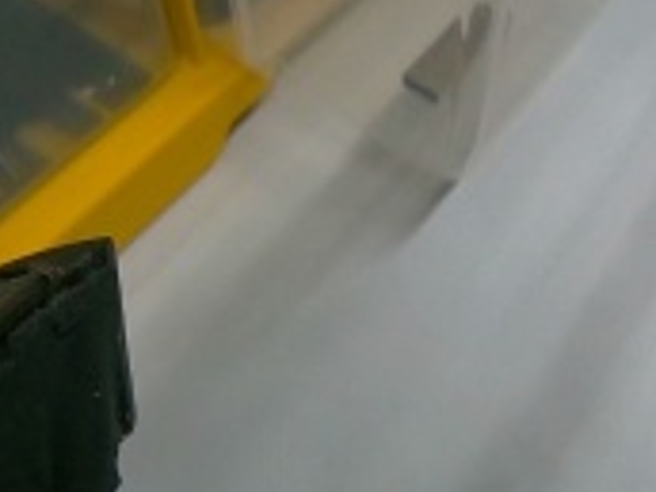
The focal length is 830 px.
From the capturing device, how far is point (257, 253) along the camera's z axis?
0.227 metres

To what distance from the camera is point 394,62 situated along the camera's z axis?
0.188 metres

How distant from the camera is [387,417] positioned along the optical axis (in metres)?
0.200

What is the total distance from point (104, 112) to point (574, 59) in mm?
144

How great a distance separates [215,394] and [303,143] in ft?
0.262

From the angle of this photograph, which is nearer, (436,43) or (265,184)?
(436,43)

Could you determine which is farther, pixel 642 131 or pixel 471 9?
pixel 642 131

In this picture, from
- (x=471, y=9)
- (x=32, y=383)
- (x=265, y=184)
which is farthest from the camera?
(x=265, y=184)

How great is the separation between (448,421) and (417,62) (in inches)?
3.35

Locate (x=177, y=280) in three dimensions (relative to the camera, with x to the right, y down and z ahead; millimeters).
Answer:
(-38, 9, 224)

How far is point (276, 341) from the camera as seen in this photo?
8.38 inches

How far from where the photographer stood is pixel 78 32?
0.195 metres

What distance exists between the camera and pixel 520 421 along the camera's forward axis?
19.7 centimetres

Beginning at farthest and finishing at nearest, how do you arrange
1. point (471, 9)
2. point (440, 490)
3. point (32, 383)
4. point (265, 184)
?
point (265, 184) → point (440, 490) → point (471, 9) → point (32, 383)

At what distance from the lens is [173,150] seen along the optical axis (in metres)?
0.224

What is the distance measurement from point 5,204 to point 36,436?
0.140 metres

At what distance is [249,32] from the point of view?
215mm

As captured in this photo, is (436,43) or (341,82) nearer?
(436,43)

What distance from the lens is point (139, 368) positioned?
0.694 ft

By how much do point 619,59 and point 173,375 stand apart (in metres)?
0.169

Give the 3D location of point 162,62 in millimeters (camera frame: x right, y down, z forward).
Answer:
(-42, -48, 226)

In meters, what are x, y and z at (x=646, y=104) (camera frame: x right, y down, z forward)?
(0.100, -0.045, 0.249)
